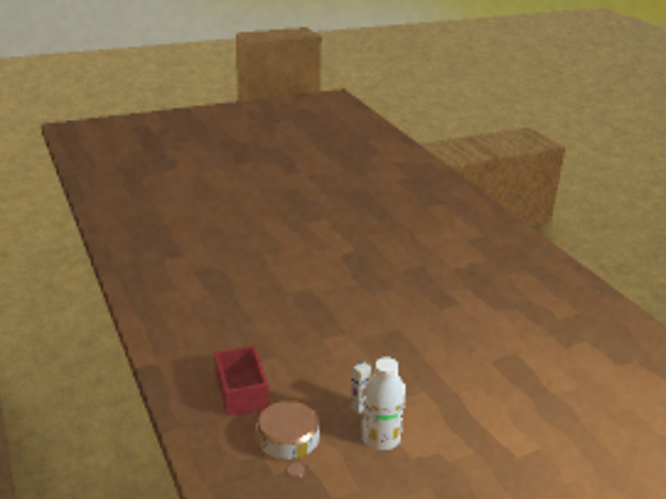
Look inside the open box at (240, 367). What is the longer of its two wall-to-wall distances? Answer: 9 centimeters.
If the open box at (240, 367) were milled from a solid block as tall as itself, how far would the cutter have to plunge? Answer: 4 centimeters.
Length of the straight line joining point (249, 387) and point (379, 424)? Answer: 19 centimeters.
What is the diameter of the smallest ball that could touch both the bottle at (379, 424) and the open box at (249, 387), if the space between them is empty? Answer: 14 centimeters.
